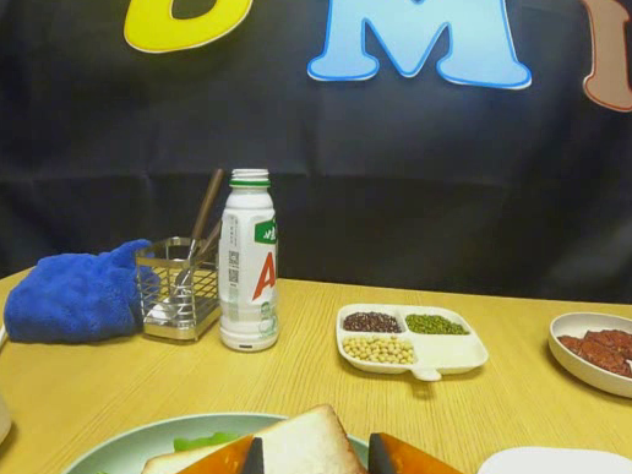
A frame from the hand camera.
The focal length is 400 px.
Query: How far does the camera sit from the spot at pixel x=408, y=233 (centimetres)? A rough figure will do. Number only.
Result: 64
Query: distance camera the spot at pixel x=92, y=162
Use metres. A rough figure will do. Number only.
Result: 0.71
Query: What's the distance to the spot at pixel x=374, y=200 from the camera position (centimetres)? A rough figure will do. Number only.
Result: 64
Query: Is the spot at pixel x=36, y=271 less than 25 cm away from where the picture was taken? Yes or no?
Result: No.
